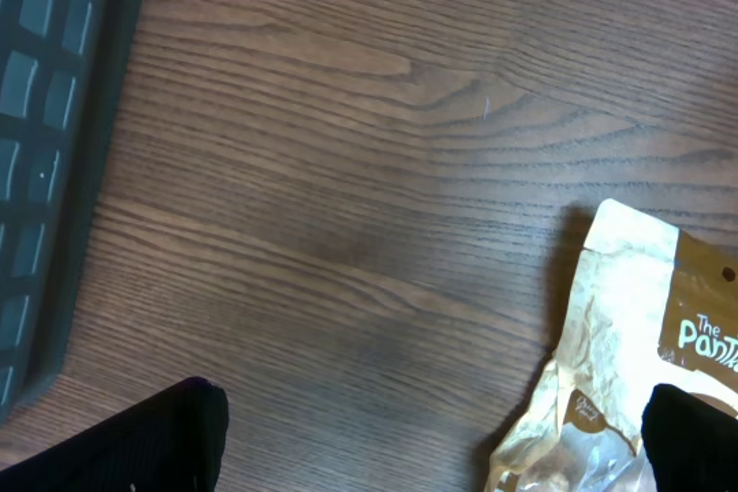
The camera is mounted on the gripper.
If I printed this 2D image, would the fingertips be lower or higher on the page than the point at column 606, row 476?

Higher.

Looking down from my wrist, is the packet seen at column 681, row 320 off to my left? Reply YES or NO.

NO.

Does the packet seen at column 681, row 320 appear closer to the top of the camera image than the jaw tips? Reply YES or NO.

YES.

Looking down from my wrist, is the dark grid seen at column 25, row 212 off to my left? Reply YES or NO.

YES.

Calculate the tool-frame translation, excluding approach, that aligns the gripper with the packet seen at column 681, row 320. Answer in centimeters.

11.7 cm to the right, 4.8 cm down.

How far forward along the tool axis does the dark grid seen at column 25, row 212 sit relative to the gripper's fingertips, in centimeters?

11.7 cm.

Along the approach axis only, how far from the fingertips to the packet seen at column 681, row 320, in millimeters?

98 mm.

